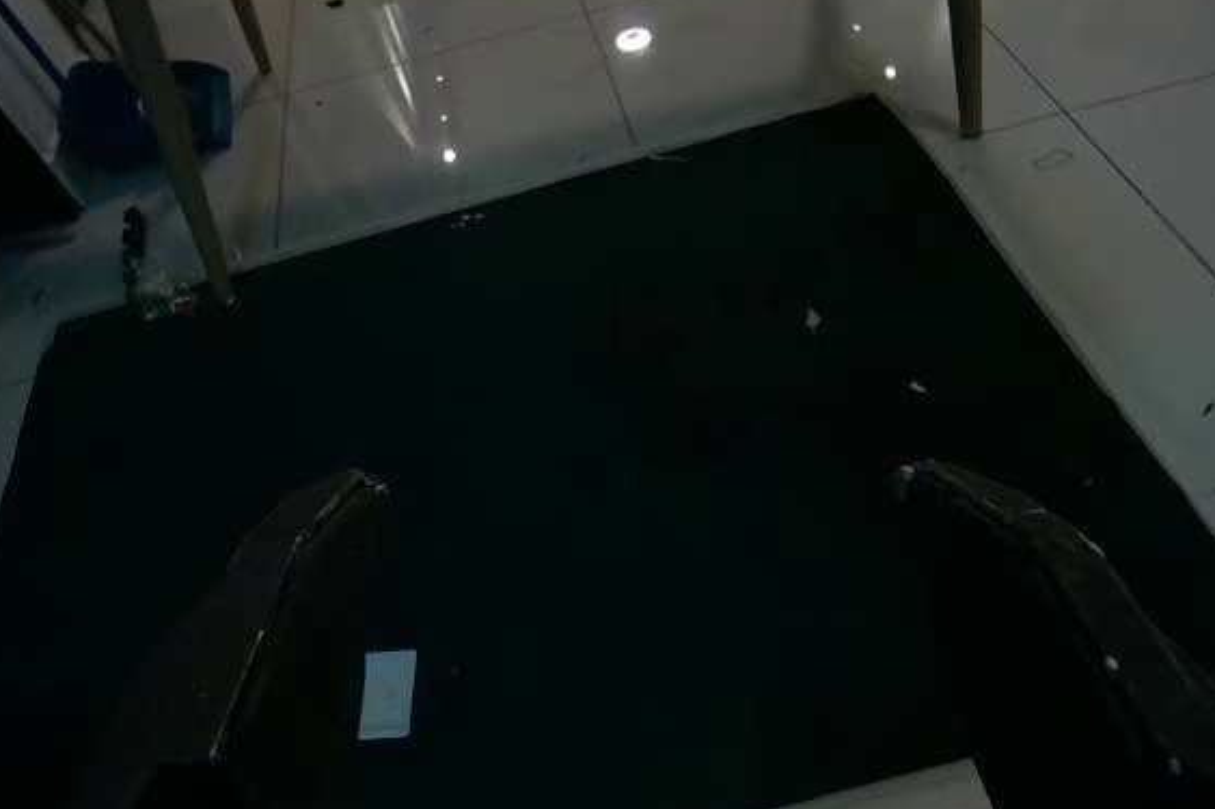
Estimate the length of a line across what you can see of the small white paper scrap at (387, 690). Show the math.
Physical span ≈ 8.0 cm
Edge pixels: (383, 739), (391, 653)
Span in pixels = √((391 − 383)² + (739 − 653)²) = 86 px
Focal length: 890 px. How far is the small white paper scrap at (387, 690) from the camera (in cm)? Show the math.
Depth = focal length × physical span ÷ span in pixels = 890 × 8.0 ÷ 86 = 82.8 cm
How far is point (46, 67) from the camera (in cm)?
145.4
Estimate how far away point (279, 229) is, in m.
1.329
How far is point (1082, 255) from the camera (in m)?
1.012
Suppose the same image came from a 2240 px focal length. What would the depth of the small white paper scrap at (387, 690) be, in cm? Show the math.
Depth = focal length × physical span ÷ span in pixels = 2240 × 8.0 ÷ 86 = 208.4 cm
